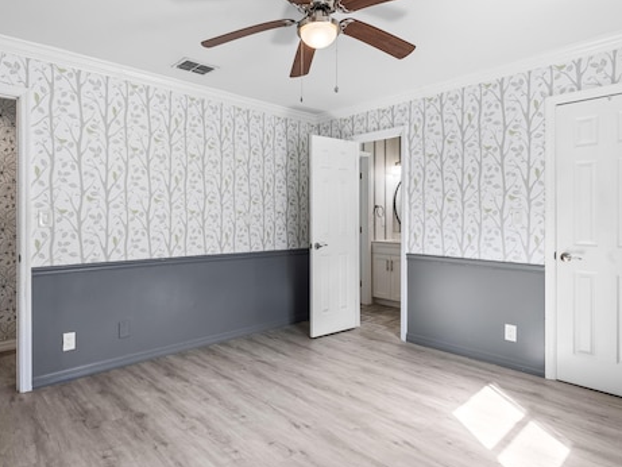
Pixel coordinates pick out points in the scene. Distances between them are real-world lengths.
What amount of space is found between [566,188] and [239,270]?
9.90ft

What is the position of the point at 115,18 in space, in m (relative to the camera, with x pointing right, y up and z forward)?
(-1.24, 1.36, 2.52)

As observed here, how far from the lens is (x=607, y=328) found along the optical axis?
2.95m

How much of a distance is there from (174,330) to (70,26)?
101 inches

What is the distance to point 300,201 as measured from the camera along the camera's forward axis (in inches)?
193

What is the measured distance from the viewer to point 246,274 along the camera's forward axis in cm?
433

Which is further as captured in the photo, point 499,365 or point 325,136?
point 325,136

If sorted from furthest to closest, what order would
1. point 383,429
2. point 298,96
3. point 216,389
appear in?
point 298,96, point 216,389, point 383,429

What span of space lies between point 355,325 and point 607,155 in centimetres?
288

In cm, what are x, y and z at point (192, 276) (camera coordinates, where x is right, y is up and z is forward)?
(-114, -41, 391)

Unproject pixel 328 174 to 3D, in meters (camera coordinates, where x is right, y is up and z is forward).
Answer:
(0.19, 0.63, 4.36)

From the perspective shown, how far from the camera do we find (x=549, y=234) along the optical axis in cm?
319

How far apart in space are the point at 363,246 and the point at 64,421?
13.6ft

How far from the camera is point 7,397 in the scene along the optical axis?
9.44ft

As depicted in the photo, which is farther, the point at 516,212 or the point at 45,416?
the point at 516,212

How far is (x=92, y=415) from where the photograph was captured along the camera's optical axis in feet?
8.64

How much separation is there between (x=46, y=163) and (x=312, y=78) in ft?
7.45

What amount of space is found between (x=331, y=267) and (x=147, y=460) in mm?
2647

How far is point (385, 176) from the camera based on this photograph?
19.6 ft

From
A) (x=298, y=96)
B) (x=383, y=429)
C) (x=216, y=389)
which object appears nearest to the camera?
(x=383, y=429)

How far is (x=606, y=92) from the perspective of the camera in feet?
9.44

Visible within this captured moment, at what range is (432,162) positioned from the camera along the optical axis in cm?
391

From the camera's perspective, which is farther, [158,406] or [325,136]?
[325,136]
